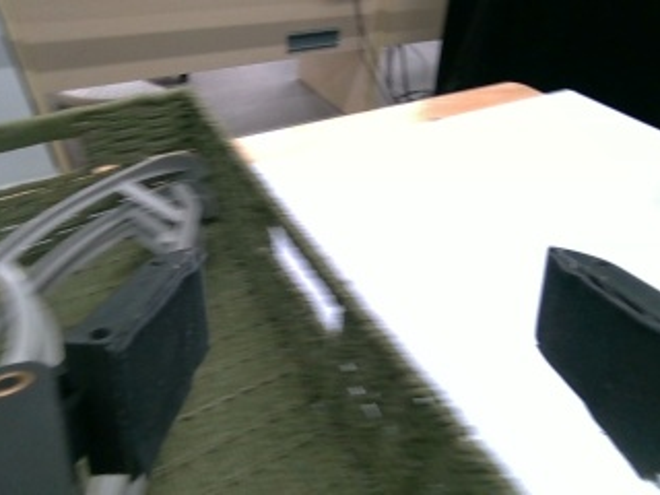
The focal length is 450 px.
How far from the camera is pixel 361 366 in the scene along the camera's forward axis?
0.649 feet

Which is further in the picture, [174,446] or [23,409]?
[174,446]

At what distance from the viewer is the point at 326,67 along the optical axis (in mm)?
1994

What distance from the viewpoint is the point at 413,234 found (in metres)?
0.412

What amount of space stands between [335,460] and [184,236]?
187mm

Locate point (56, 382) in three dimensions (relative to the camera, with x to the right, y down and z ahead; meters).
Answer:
(-0.039, 0.019, 0.062)

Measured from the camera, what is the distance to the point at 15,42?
3.734ft

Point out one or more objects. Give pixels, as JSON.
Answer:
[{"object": "hangers", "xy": [75, 207]}]

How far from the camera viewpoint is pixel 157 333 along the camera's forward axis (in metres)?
0.073

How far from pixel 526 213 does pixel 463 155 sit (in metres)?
0.117

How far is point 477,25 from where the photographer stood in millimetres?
1461

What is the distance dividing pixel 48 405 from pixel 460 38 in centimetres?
172.3

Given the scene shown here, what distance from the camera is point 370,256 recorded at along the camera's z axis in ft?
1.257

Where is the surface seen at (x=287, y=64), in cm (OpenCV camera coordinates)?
(-22.5, -96.9, 236.7)

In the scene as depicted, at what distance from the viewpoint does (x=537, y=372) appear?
30.6 cm

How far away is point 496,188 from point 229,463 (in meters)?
0.380

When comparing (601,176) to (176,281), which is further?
(601,176)

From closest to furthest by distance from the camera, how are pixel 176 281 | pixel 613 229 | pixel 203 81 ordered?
pixel 176 281 → pixel 613 229 → pixel 203 81
